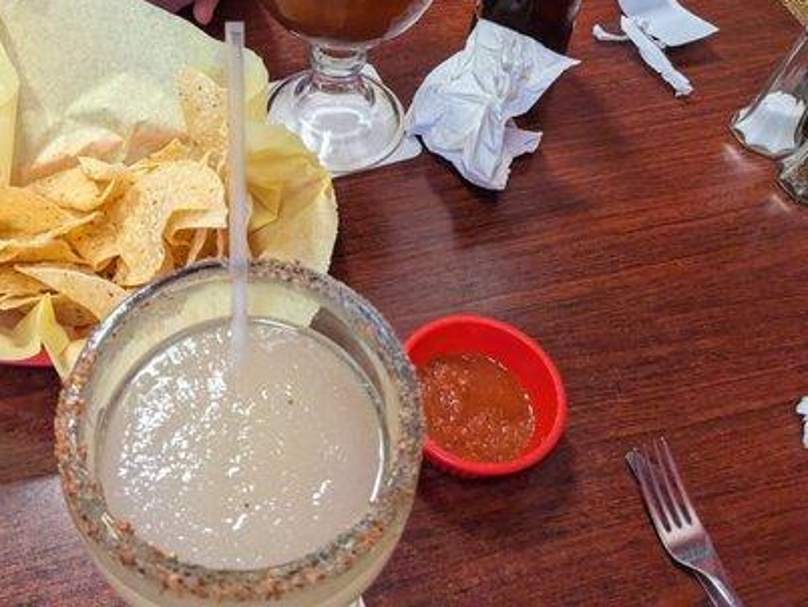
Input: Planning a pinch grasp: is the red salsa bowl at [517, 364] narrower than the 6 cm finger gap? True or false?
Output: false
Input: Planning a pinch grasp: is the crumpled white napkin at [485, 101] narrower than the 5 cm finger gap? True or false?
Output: false
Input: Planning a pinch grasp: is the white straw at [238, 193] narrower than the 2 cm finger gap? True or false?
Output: true
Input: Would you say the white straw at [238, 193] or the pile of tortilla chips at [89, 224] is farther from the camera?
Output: pile of tortilla chips
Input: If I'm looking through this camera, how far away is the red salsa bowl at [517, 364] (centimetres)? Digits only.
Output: 72.3
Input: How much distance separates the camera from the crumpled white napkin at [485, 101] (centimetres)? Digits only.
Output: 82.5
